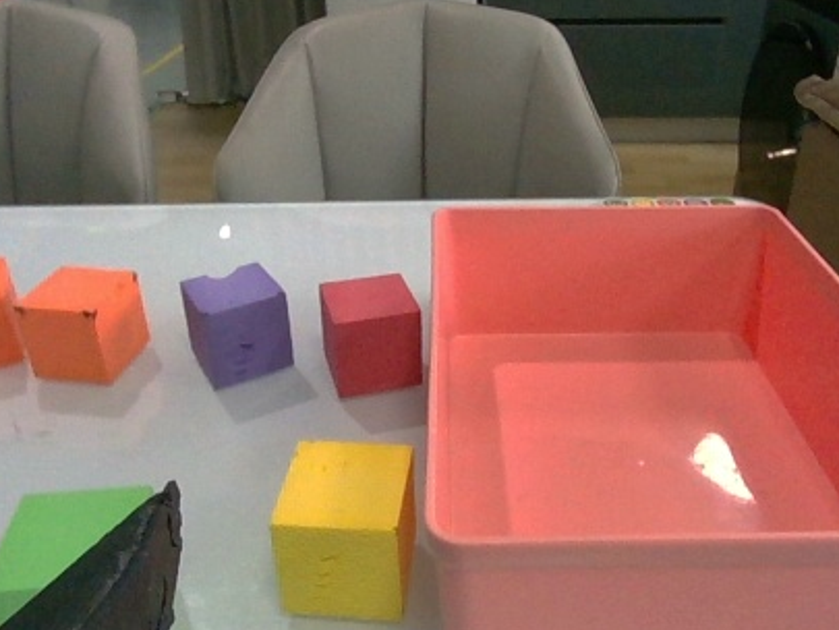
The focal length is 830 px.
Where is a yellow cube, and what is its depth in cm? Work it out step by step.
Position in the image: (344, 514)
Edge pixels: (339, 616), (347, 444)
Size in pixels = sqrt((347 - 339)**2 + (616 - 444)**2) = 172 px
Actual size ~ 8.4 cm
Depth = focal length * actual size / size in pixels = 830 * 8.4 / 172 = 40.5 cm
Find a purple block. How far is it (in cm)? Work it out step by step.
Position in the image: (239, 324)
Edge pixels: (227, 278), (253, 378)
Size in pixels = sqrt((253 - 227)**2 + (378 - 278)**2) = 103 px
Actual size ~ 7.3 cm
Depth = focal length * actual size / size in pixels = 830 * 7.3 / 103 = 58.8 cm
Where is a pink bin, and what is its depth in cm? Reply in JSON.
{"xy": [672, 407], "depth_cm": 55.2}
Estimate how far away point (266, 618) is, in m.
0.411
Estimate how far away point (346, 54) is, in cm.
105.0
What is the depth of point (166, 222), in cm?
85.3
